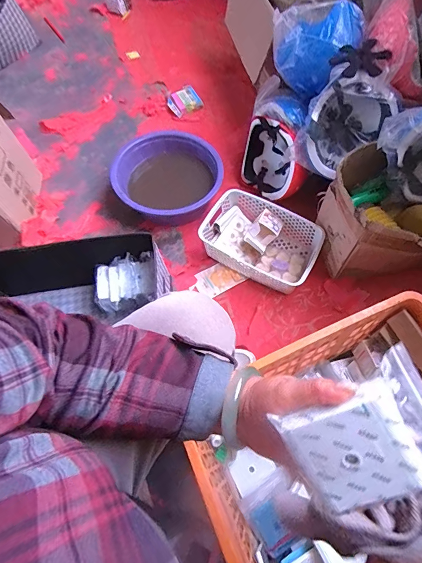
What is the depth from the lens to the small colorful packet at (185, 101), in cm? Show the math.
Opposite edges: (169, 109), (197, 94)
True span across the view: about 11.2 cm
Span in the image = sqrt((197 - 169)^2 + (109 - 94)^2) = 32 px
Focal length: about 350 px
Depth = focal length * true span / span in the image = 350 * 11.2 / 32 = 122.5 cm
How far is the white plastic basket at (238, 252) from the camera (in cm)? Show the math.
Opposite edges: (207, 213), (313, 266)
True span across the view: about 32.0 cm
Span in the image = sqrt((313 - 207)^2 + (266 - 213)^2) = 119 px
Depth = focal length * true span / span in the image = 350 * 32.0 / 119 = 94.1 cm
